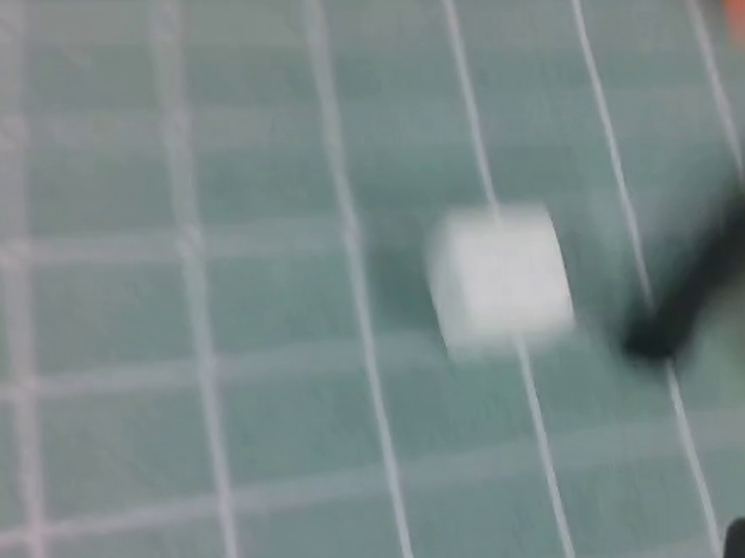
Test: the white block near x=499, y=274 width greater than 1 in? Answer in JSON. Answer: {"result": true}
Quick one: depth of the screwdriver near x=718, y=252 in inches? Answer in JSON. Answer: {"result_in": 14}
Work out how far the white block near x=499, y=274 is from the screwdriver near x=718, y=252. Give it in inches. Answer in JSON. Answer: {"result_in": 4}
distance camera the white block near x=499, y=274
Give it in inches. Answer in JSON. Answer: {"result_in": 12}
